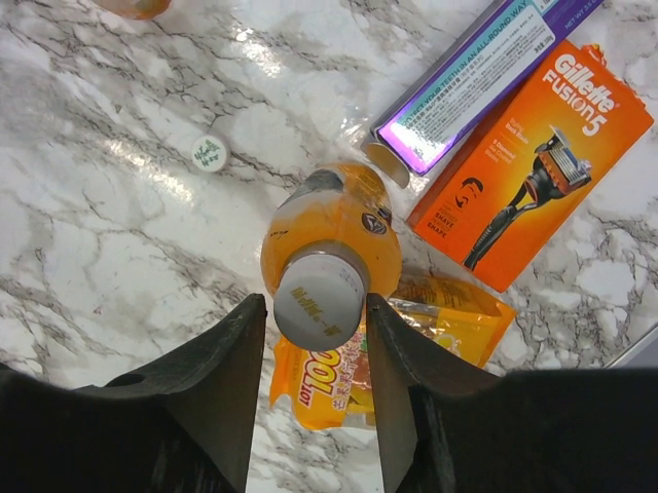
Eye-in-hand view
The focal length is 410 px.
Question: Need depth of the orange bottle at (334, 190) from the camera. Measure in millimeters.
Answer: 189

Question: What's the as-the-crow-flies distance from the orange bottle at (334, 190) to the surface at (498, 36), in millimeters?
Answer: 181

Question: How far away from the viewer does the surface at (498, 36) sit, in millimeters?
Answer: 271

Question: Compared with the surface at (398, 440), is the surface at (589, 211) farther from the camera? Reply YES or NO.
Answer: YES

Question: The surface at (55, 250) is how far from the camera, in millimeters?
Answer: 354

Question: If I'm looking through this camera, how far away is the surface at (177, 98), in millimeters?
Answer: 318

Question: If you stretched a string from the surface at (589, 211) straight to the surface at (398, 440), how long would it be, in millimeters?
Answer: 350

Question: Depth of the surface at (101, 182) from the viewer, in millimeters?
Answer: 337

